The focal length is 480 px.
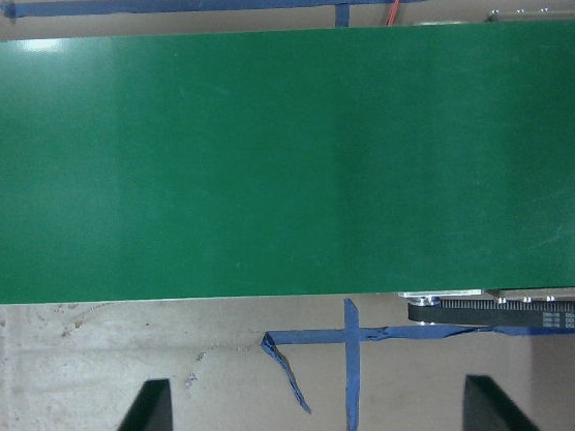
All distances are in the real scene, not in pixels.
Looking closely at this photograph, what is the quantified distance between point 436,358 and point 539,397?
0.081m

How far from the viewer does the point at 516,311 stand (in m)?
0.288

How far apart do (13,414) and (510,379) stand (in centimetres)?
36.4

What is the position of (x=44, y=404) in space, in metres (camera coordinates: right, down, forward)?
(-0.178, 0.139, 0.349)

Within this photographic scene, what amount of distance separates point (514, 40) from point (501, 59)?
1.3cm

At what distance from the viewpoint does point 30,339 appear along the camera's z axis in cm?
34.7

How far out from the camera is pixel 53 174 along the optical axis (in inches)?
10.81

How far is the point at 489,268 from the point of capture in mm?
276

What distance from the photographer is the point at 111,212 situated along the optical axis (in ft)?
0.903

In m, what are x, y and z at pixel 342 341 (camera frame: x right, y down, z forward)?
(0.040, 0.092, 0.350)

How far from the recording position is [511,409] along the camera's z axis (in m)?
0.123

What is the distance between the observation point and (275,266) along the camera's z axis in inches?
10.87

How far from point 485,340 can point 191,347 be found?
0.700 ft

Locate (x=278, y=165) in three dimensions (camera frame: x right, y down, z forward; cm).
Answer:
(-0.5, -2.8, 27.5)

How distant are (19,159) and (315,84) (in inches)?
6.92

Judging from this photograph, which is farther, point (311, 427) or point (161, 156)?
point (311, 427)

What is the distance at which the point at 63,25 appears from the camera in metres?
0.339

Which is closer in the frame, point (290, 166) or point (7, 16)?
point (290, 166)

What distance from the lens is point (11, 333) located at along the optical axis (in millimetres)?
347

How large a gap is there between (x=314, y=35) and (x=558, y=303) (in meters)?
0.210

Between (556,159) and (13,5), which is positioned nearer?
(556,159)
